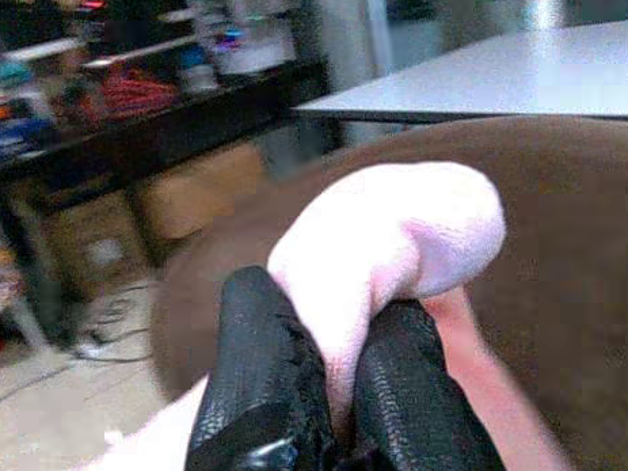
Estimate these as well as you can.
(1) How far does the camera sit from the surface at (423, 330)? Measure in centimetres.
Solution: Looks like 7.8 centimetres.
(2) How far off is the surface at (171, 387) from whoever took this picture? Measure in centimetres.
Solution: The surface at (171, 387) sits about 78.2 centimetres away.
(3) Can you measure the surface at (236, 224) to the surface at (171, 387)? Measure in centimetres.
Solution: Roughly 25.7 centimetres.
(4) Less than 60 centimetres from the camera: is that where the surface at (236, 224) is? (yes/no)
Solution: No
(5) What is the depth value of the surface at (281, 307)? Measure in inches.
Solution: 3.0 inches from the camera.
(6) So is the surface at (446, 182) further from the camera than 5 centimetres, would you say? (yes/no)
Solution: Yes
